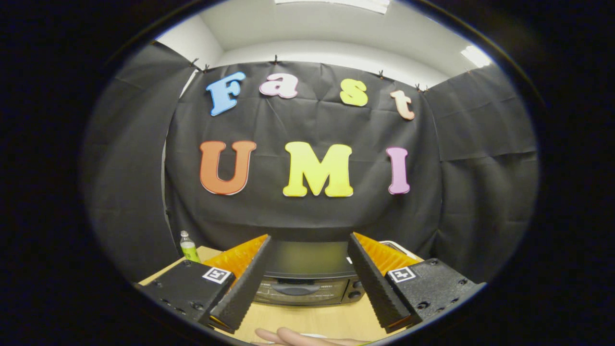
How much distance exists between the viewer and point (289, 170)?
0.73 m

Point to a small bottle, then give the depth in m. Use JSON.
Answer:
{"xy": [188, 247], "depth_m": 0.364}

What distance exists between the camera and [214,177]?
66.3 cm

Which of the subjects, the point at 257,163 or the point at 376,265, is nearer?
the point at 376,265

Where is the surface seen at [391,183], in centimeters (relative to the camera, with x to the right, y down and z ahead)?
(43.1, 2.4, 76.8)

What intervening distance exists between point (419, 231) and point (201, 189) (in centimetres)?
130.6

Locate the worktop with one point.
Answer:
(312, 319)

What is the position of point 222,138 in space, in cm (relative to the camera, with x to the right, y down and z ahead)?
(-46.9, -24.9, 70.8)

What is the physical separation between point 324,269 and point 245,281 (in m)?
0.33

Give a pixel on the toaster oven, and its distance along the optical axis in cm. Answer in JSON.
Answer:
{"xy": [307, 274], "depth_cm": 30.6}

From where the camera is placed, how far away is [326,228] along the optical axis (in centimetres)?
69.4

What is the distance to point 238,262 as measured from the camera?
0.282 feet

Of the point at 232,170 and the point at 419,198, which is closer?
the point at 232,170

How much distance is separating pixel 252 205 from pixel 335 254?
0.44m

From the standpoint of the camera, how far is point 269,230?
0.66 m

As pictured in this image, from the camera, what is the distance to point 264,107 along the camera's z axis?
0.76m

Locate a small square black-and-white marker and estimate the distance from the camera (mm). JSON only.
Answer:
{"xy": [217, 275], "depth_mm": 59}

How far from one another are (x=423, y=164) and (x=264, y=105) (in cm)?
105.7

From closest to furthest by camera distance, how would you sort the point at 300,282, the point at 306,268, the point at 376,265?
the point at 376,265
the point at 300,282
the point at 306,268

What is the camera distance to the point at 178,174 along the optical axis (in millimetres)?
611

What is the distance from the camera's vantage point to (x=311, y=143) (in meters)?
0.78

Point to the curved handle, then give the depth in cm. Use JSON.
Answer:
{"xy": [294, 289], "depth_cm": 27.3}
